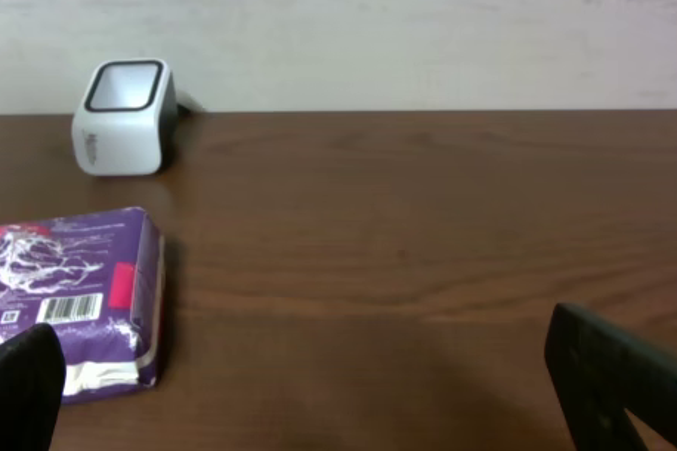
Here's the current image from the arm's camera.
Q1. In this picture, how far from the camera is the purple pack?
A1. 28.0 cm

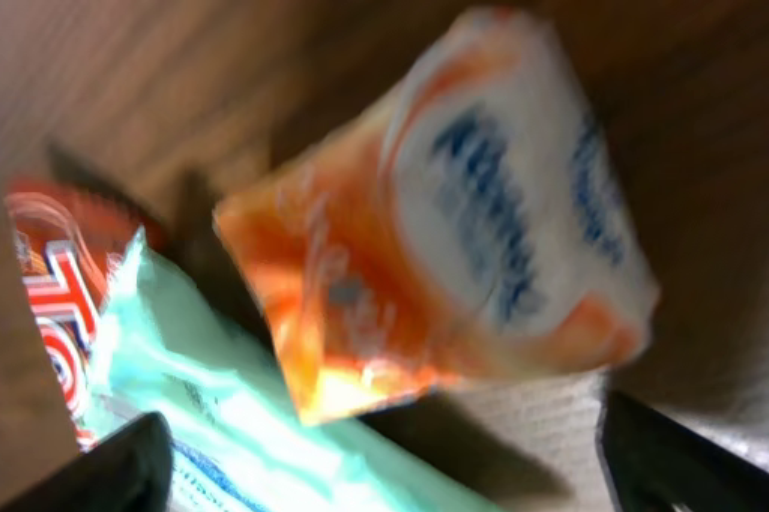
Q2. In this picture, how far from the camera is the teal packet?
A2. 11.0 cm

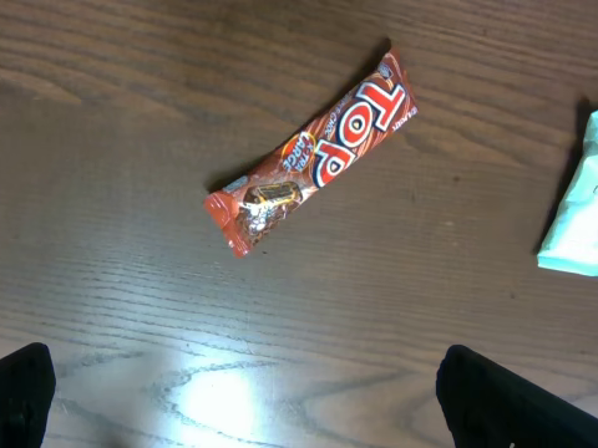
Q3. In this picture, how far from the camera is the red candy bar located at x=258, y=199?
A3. 28.1 cm

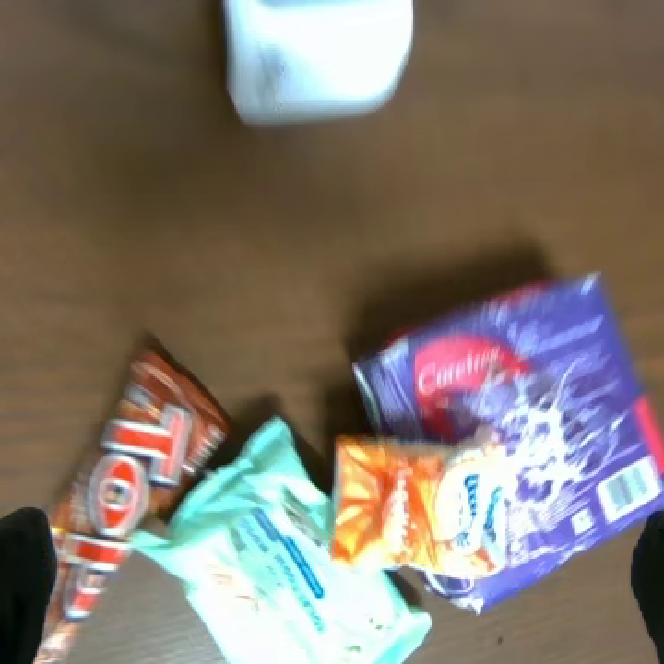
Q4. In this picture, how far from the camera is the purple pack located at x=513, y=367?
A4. 26.6 cm

